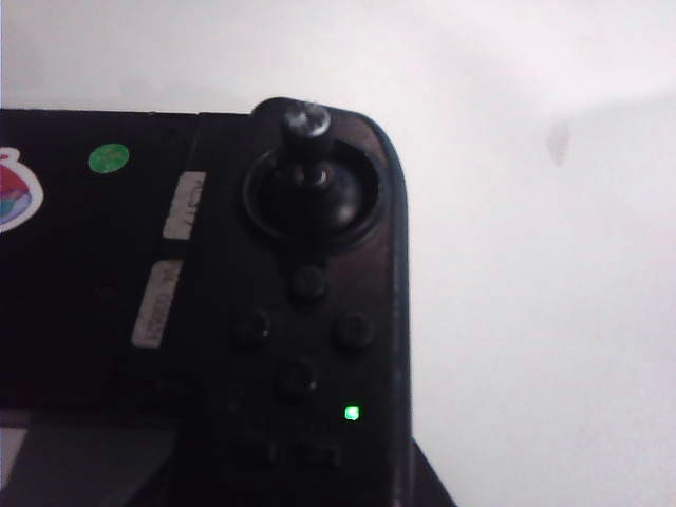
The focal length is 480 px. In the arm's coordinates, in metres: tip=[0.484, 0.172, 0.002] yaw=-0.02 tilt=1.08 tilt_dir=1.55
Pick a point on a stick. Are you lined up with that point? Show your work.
Stick: pixel (305, 148)
Going straight down, the gripper lands at: (299, 438)
Error right in the picture: about 0.001 m
Error up in the picture: about 0.042 m
Picture right, in the arm's axes = (cos(yaw), sin(yaw)) = (cos(-0.02), sin(-0.02)) = (1.000, -0.020)
Picture up, in the arm's axes = (-sin(yaw), cos(yaw)) = (0.020, 1.000)
Move = error right * picture right + error up * picture up = 0.001 * (1.000, -0.020) + 0.042 * (0.020, 1.000) = (0.002, 0.042) m
Target = tip + move = (0.484, 0.172) + (0.002, 0.042) = (0.486, 0.214) m
Length of the move = sqrt(0.002^2 + 0.042^2) = 0.042 m
Lined up (within 0.02 m)? 0.042 >= 0.02, so no
